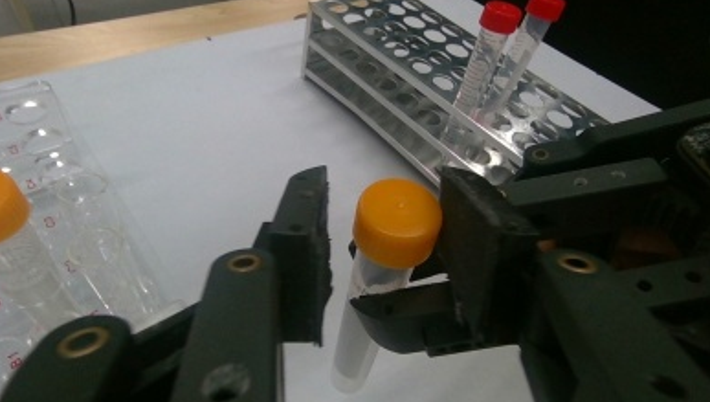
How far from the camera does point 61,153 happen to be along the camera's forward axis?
0.18 metres

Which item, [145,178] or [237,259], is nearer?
[237,259]

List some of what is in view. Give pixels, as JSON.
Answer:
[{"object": "clear plastic well tray", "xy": [74, 221]}]

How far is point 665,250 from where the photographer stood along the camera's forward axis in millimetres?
113

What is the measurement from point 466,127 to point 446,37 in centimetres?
9.9

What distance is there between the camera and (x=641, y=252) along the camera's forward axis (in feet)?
0.38

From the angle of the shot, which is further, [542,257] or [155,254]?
[155,254]

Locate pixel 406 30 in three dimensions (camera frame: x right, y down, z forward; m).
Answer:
(0.041, -0.138, 0.320)

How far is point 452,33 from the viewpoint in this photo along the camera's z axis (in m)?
0.34

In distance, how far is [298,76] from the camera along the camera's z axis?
1.232ft

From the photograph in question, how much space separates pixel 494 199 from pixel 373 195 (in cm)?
2.9

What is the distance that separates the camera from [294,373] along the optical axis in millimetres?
206

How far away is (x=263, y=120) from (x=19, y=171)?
0.18 metres

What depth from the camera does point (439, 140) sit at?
286mm

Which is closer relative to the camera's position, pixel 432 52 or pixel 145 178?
pixel 145 178

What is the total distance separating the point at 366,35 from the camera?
30.3cm

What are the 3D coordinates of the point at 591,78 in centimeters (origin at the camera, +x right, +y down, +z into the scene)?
(29.5, -15.4, 50.1)

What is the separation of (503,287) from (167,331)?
0.06m
